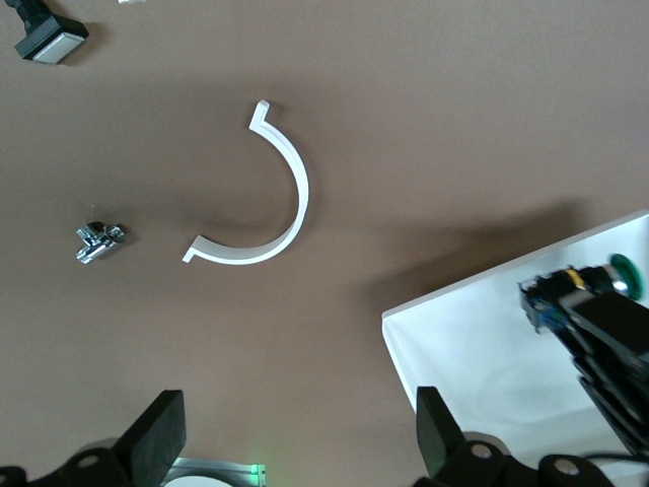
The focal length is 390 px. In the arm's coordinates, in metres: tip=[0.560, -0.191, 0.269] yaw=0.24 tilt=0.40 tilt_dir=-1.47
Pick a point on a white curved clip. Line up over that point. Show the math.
White curved clip: pixel (206, 249)
Going straight down, the gripper lands at: (331, 185)
Gap right in the image ≈ -0.137 m
Gap up in the image ≈ -0.067 m
Image right, in the arm's axes = (cos(yaw), sin(yaw)) = (cos(0.24), sin(0.24)) = (0.971, 0.238)
Image up, in the arm's axes = (-sin(yaw), cos(yaw)) = (-0.238, 0.971)
Move = gap right · image right + gap up · image up = -0.137 · (0.971, 0.238) + (-0.067) · (-0.238, 0.971) = (-0.117, -0.098) m
New position = tip + move = (0.560, -0.191) + (-0.117, -0.098) = (0.443, -0.289) m
Distance to move = √((-0.117)² + (-0.098)²) = 0.153 m
Already lined up (within 0.02 m)? 0.153 ≥ 0.02, so no
